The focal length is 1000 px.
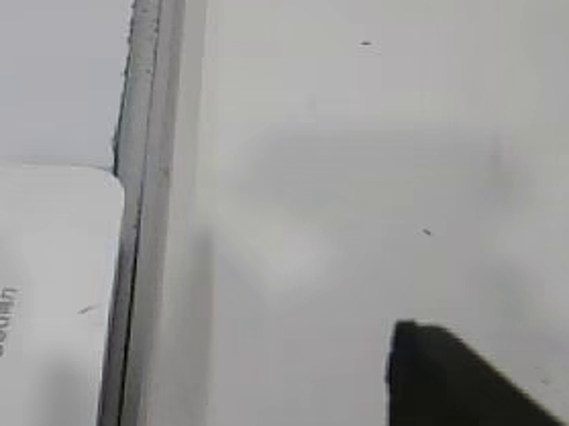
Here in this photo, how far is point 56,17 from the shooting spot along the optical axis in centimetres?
40.8

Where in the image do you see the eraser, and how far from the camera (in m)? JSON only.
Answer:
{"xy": [13, 361], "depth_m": 0.286}

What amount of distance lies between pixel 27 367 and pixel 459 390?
0.207 meters

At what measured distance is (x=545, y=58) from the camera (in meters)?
0.440

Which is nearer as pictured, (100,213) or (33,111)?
(100,213)

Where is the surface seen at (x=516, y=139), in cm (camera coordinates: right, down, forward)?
(9.1, -2.9, 41.3)

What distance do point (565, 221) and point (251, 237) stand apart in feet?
0.388

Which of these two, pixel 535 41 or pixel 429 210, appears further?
pixel 535 41

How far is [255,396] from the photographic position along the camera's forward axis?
341 mm

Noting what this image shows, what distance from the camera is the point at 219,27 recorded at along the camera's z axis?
1.414 feet

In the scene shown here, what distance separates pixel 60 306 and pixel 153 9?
6.54 inches

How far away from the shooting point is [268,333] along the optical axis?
354mm

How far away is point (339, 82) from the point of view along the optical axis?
0.421 meters

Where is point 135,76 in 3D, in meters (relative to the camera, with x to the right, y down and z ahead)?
(-0.059, -0.055, 0.395)

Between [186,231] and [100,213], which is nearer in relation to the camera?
[100,213]

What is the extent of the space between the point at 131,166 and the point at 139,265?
0.135ft

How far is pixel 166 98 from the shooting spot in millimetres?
397

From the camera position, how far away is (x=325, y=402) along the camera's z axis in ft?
1.126
